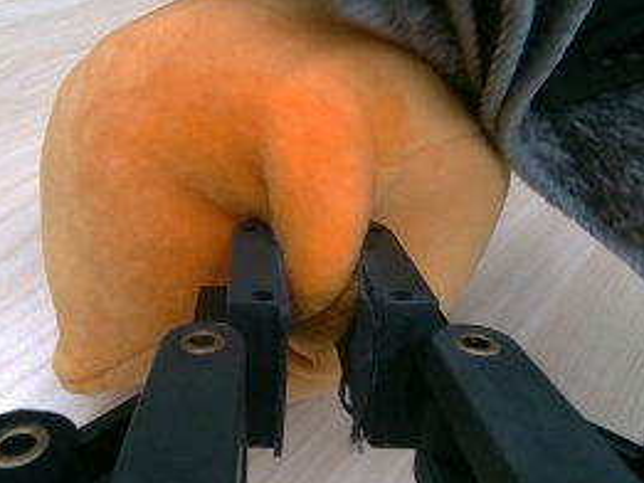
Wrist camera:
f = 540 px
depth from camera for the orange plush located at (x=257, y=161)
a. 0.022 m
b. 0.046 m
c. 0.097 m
c
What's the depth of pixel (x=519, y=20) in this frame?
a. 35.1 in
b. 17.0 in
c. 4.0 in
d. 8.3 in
c
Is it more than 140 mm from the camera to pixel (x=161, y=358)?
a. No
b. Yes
a
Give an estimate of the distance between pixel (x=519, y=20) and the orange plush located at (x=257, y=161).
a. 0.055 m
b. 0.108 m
a
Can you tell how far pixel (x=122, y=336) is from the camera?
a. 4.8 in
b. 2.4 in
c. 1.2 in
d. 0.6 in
a
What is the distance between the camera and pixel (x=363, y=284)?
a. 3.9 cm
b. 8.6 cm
b
